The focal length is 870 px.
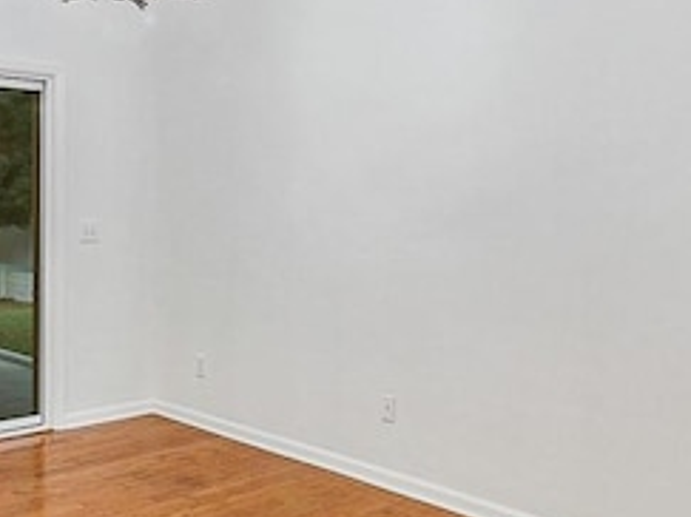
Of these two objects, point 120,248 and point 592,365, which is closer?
point 592,365

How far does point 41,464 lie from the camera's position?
4329 mm

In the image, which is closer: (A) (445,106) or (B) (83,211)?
(A) (445,106)

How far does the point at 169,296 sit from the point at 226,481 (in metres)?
1.46

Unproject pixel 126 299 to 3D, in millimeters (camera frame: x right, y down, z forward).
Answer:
(-1371, 255, 5276)

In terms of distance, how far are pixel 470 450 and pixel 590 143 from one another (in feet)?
4.60

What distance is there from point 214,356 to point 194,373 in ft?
0.74

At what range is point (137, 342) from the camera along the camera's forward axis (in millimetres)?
5351

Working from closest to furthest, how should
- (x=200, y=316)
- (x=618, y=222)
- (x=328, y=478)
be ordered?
(x=618, y=222) → (x=328, y=478) → (x=200, y=316)

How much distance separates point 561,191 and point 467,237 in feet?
1.55

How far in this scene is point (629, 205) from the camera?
3387mm

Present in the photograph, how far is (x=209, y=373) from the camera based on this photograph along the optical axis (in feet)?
16.7

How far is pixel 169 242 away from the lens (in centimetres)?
527

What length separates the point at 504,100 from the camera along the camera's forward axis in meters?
3.72

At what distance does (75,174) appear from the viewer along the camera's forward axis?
4.96m

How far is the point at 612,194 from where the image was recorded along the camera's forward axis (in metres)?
3.43

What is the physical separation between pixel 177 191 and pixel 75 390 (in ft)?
4.38

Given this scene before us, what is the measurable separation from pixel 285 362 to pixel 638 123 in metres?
2.19

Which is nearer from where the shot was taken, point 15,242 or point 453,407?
point 453,407

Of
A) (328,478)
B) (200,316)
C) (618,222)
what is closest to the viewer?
(618,222)

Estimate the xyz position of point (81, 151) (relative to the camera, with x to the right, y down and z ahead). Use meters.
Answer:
(-1.58, -0.63, 4.99)

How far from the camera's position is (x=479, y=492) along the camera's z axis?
12.7ft

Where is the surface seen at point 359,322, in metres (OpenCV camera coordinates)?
(0.05, 0.31, 4.31)
